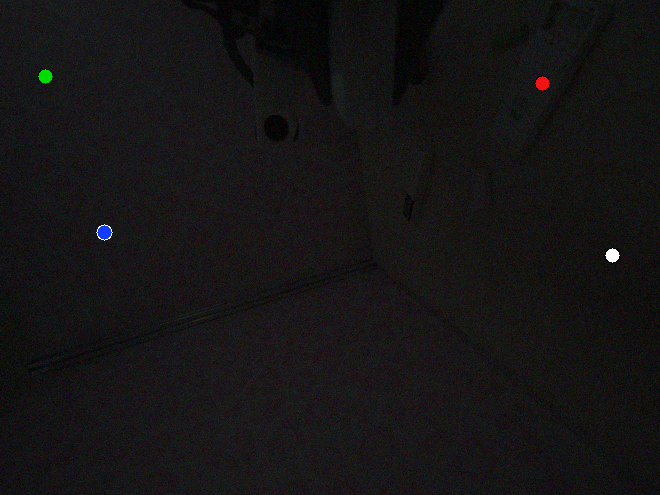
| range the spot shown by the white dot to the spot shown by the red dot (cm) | 18 |
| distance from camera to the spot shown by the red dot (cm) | 26 |
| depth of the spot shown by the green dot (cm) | 70 |
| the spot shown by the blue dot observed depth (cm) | 80 |
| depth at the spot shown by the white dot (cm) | 24 |
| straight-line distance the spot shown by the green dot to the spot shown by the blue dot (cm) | 34 |
